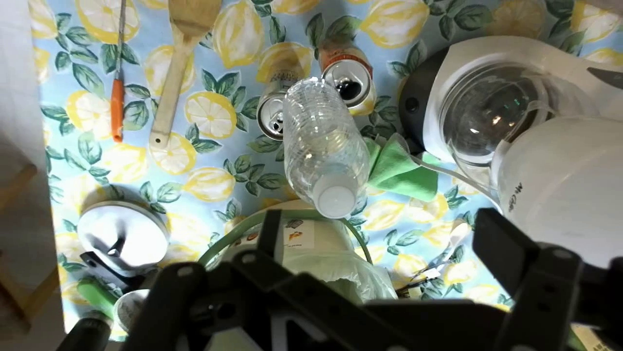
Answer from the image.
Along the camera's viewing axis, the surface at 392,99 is 54.5 cm out.
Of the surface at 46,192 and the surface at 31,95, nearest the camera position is the surface at 31,95.
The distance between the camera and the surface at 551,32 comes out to 50.3 cm.
